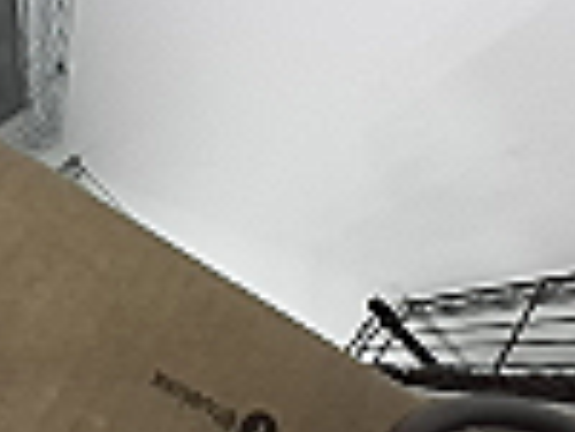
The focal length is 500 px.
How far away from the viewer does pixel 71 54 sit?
1046mm

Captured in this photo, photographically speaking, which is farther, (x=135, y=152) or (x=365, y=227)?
(x=135, y=152)

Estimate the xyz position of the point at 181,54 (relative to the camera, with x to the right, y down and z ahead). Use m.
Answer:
(-0.162, -0.246, 0.787)

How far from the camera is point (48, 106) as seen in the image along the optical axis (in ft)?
4.169

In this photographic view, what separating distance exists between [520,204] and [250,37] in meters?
0.388

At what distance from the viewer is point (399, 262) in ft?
2.505

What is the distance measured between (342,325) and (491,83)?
0.686 meters

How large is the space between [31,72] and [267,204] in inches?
25.74

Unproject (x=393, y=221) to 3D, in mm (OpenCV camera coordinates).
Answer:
(151, 9, 706)

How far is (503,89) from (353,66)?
0.173 metres

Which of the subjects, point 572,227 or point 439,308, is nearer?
point 572,227

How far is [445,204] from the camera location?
0.615m

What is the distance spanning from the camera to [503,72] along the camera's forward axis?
17.96 inches

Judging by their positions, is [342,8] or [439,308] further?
[439,308]

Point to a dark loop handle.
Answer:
(508,429)

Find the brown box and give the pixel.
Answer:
(20, 313)

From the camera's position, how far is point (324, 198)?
2.573ft

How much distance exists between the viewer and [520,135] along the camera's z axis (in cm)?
48.6

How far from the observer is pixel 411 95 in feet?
1.784
